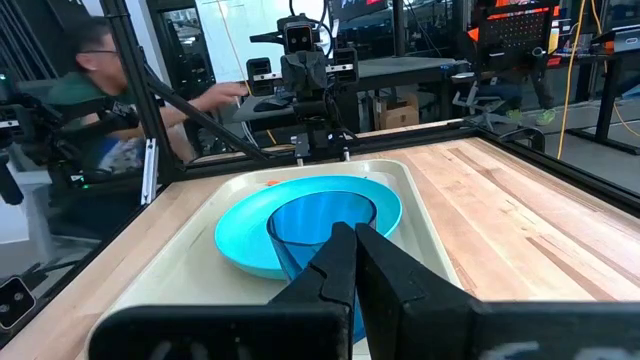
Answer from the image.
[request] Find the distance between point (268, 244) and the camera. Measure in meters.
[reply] 0.442 meters
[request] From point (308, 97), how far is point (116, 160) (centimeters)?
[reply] 48.6 centimeters
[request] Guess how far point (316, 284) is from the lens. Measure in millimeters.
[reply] 65 millimeters
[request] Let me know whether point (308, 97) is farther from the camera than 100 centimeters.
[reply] no
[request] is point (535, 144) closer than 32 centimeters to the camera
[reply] no
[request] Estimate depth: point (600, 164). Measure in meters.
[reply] 2.451 meters
